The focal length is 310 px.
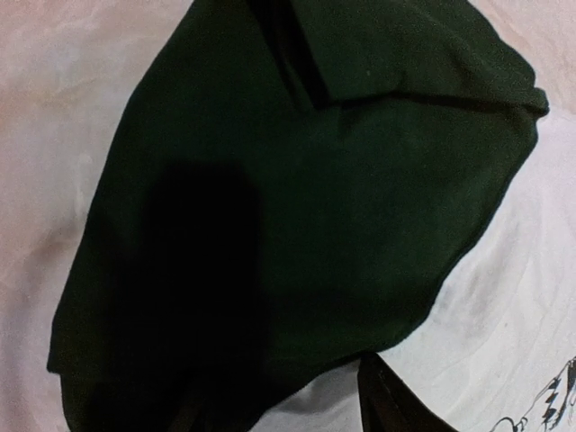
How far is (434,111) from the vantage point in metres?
0.116

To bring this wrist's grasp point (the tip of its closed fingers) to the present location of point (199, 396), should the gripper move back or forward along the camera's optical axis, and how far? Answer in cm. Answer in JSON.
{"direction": "back", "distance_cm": 1.8}

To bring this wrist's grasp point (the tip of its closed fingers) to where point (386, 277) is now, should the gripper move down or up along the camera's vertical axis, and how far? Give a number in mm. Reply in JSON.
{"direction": "up", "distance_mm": 28}

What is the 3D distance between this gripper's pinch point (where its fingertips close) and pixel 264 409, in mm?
22

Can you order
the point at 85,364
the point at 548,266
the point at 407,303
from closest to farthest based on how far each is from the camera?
the point at 85,364 < the point at 407,303 < the point at 548,266

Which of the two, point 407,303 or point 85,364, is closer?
point 85,364

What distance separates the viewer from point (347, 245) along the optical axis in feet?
0.340

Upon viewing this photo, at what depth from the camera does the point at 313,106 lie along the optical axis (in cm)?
10.4

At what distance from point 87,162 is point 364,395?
120 mm

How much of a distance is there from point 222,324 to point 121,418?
58 mm

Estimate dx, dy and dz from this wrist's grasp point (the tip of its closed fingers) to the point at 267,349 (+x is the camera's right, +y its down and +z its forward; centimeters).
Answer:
(-0.6, -0.6, 0.3)

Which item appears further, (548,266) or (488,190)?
(548,266)

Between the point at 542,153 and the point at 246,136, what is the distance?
17.7 cm

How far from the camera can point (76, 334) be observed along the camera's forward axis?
0.083 metres

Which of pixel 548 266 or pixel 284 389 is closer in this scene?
pixel 284 389

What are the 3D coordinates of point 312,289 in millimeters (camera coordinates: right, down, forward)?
(9, 26, 100)

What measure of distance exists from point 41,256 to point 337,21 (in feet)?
0.470

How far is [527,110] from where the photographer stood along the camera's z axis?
12.8 cm

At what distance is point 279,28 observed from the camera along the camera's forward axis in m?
0.101

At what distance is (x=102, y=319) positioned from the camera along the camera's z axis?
86 millimetres

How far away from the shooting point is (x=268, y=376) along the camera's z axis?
9.6 cm

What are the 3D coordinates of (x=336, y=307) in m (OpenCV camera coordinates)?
(0.017, 0.033, 0.101)

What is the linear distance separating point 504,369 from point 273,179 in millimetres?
169

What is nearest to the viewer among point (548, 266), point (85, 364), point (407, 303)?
point (85, 364)

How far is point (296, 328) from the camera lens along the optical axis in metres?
0.098

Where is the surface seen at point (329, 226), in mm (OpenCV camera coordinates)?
(15, 5, 103)

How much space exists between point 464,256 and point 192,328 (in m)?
0.114
